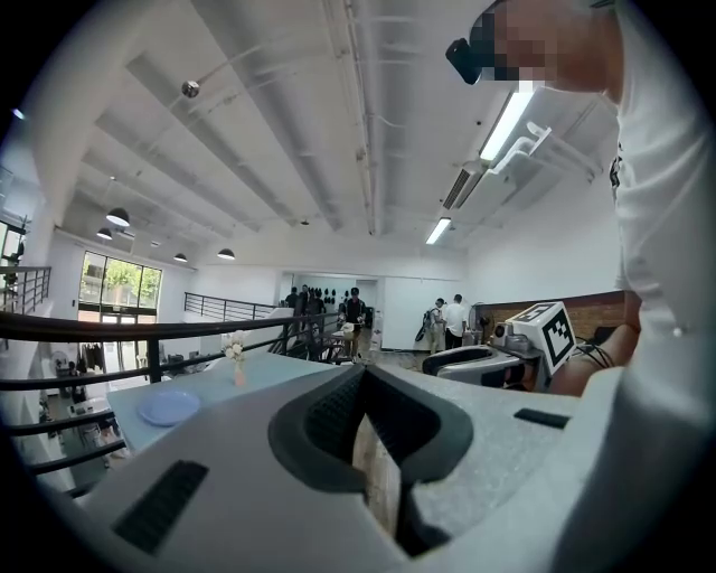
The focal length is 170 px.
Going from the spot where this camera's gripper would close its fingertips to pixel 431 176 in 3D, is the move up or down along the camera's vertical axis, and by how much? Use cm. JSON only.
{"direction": "up", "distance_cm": 186.4}

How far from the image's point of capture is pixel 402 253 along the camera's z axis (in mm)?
4837

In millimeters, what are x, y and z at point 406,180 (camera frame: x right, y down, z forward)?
(847, -1847, 2751)

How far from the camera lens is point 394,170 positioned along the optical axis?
8.359 feet

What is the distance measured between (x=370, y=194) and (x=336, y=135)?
4.171 ft

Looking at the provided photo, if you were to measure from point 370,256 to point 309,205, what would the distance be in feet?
7.288

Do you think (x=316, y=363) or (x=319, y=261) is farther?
(x=319, y=261)

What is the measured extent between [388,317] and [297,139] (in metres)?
4.537

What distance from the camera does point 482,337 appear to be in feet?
10.324

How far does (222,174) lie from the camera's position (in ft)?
8.677

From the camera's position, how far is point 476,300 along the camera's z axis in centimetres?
400.3

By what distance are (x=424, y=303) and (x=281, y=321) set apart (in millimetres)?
3948

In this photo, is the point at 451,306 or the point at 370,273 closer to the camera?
the point at 451,306

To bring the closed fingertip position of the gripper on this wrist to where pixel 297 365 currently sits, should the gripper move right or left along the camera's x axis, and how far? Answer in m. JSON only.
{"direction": "left", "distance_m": 0.470}

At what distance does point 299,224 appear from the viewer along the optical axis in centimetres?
512.3

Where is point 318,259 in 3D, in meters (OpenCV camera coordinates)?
(-1.270, -0.689, 4.989)

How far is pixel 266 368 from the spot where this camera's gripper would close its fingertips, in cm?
118.3

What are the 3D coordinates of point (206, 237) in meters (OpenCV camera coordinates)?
(-5.767, -1.650, 4.912)

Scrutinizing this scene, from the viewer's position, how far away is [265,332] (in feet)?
10.584

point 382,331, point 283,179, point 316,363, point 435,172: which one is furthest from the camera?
point 382,331

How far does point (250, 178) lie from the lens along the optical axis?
297.1 cm

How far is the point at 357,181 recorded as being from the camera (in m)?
3.043

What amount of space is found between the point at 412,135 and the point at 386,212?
2166 mm

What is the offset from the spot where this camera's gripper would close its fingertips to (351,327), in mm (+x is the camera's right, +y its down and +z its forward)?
(-166, 812, 3009)

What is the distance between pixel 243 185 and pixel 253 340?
3425 millimetres

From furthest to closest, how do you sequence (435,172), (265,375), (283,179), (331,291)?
(331,291) → (283,179) → (435,172) → (265,375)
